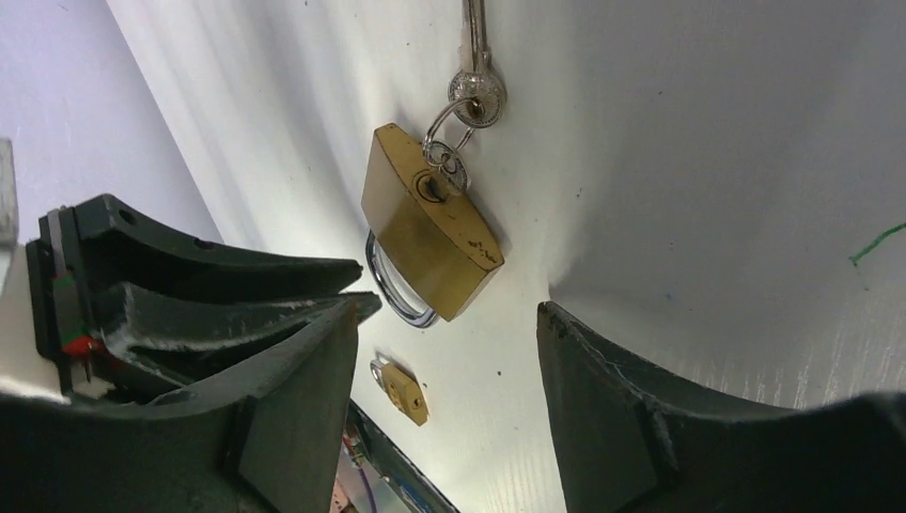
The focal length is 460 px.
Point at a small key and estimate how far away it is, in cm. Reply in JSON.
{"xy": [477, 82], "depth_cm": 13.3}
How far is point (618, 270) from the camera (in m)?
0.126
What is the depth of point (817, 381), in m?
0.097
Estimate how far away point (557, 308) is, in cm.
13.4
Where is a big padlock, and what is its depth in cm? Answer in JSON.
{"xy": [425, 221], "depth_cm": 16.0}
